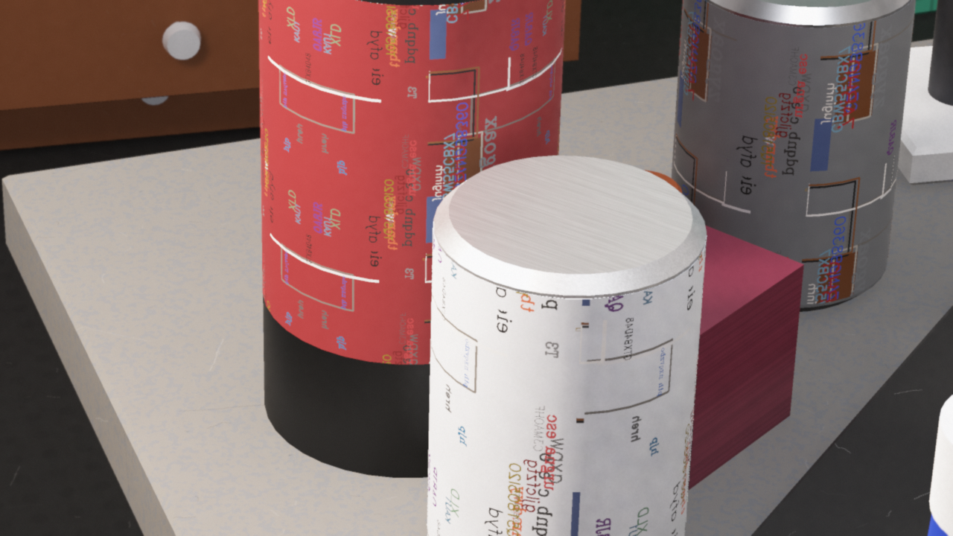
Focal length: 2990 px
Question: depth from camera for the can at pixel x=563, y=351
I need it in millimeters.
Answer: 786 mm.

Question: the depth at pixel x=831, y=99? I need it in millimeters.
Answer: 937 mm.

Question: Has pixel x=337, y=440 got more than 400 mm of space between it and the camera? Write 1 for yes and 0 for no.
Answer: 1

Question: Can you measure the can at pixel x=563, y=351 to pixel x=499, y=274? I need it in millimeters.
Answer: 27 mm.

